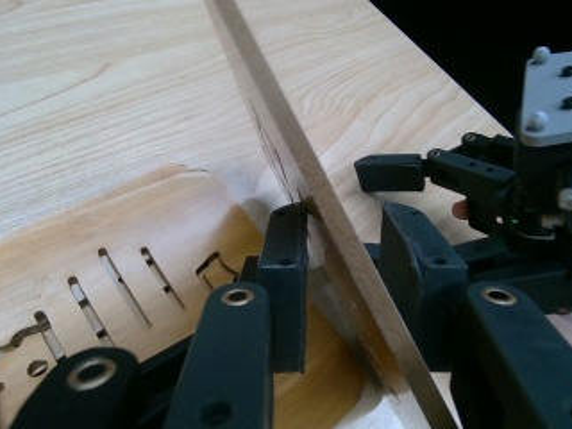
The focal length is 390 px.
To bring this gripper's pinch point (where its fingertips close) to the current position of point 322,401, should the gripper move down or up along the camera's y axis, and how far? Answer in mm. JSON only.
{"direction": "down", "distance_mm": 72}

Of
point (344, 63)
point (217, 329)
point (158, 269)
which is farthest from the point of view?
point (344, 63)

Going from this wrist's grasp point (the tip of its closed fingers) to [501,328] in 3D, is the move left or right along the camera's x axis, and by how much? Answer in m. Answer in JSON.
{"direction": "right", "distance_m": 0.019}

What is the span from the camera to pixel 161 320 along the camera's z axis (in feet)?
0.538

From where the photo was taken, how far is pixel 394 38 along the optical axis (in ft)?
1.195

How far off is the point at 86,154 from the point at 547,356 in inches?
8.18

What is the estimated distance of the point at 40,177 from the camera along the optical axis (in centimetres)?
18.7

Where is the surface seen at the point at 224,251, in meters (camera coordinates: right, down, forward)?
(-0.030, 0.018, 0.190)

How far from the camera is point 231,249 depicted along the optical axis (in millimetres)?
191

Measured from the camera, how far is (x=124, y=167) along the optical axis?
20.4 centimetres

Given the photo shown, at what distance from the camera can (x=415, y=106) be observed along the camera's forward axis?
0.318 meters

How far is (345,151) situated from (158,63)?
0.133 m

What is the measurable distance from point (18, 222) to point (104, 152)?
0.171ft

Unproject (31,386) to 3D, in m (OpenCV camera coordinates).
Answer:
(-0.090, 0.061, 0.140)

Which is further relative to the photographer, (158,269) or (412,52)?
(412,52)

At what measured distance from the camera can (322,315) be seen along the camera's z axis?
0.596 feet

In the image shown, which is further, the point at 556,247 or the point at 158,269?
the point at 158,269

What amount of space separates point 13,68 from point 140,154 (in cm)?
8.1

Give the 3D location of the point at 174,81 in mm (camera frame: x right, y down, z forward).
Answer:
(-69, -83, 245)

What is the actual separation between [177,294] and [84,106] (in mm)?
120

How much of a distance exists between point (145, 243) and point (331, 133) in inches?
5.82

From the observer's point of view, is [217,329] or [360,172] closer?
[217,329]

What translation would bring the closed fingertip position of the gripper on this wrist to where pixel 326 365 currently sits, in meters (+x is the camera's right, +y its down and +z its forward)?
(0.003, 0.060, 0.059)

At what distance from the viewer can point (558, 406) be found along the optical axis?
46 millimetres

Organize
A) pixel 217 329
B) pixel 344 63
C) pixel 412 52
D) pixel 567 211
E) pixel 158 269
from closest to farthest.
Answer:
pixel 217 329 < pixel 567 211 < pixel 158 269 < pixel 344 63 < pixel 412 52

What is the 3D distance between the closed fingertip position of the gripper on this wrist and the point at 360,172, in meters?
0.132

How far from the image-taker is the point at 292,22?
0.321 meters
